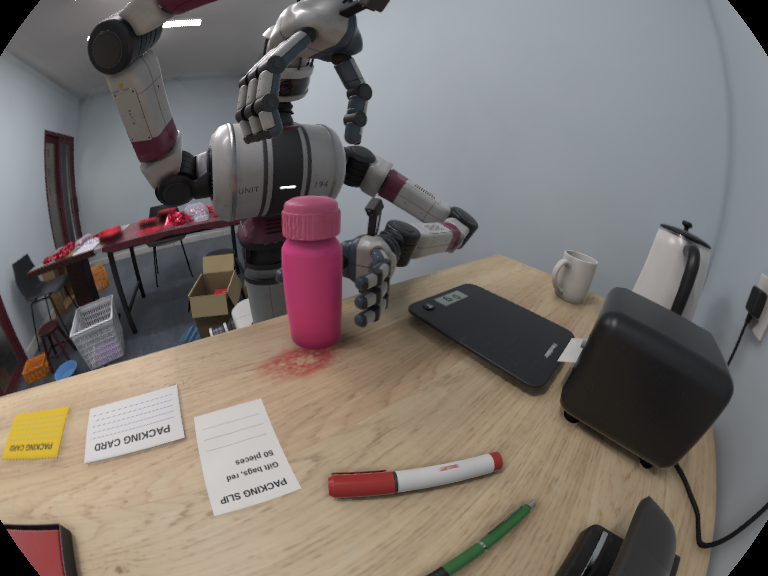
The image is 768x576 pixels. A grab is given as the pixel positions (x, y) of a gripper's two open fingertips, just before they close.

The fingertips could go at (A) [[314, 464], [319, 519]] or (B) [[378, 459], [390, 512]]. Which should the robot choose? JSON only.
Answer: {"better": "B", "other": "slips"}

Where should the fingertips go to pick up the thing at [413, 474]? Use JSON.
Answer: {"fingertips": [[413, 461], [424, 503]]}

